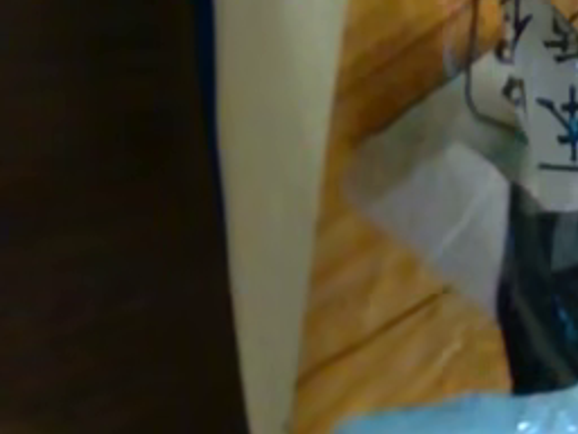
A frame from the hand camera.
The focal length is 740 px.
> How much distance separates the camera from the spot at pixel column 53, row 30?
roughly 2.4 inches
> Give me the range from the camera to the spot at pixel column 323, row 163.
roughly 2.5 inches
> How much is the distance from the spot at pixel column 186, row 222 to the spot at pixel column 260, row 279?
roughly 0.3 inches
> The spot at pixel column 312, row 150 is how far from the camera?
roughly 2.5 inches
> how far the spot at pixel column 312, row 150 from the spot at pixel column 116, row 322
roughly 1.0 inches
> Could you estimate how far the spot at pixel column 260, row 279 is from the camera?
roughly 2.7 inches
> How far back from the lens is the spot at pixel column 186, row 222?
roughly 2.8 inches
